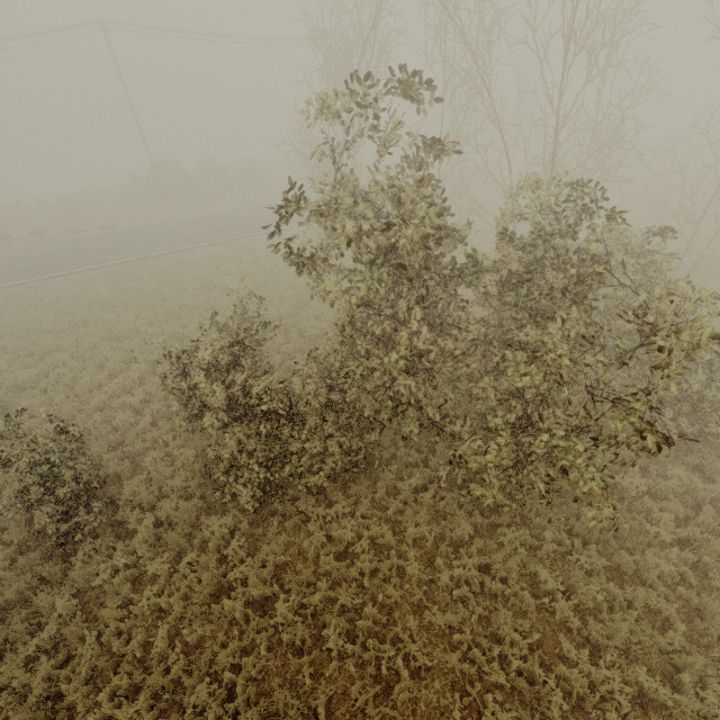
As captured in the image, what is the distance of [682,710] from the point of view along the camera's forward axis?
5445 millimetres

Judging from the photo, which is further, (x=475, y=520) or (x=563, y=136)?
(x=563, y=136)

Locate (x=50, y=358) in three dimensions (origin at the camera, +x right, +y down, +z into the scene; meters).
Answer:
(-11.59, -0.06, 13.46)

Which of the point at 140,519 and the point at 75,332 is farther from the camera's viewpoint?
the point at 75,332

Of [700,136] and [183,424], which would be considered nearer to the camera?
[183,424]

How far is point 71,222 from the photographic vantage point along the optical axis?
1155 inches

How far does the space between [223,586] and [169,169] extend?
34388mm

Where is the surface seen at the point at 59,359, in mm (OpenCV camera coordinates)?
(-11226, -21, 13430)

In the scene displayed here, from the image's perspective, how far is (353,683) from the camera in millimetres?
6164

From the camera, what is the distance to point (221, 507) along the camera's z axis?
29.2 feet

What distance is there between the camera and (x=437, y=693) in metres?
6.00

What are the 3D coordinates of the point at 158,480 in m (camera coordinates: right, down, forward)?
(-5.22, 3.13, 9.30)

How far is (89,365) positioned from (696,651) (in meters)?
18.4

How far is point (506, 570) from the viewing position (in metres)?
7.23

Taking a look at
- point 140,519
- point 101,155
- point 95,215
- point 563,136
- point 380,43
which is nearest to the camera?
point 140,519

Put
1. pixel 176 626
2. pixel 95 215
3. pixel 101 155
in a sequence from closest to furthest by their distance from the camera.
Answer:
pixel 176 626
pixel 95 215
pixel 101 155

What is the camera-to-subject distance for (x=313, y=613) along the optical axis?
276 inches

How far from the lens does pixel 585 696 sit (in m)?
5.70

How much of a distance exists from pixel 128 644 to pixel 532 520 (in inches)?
330

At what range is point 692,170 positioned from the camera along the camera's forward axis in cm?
3042
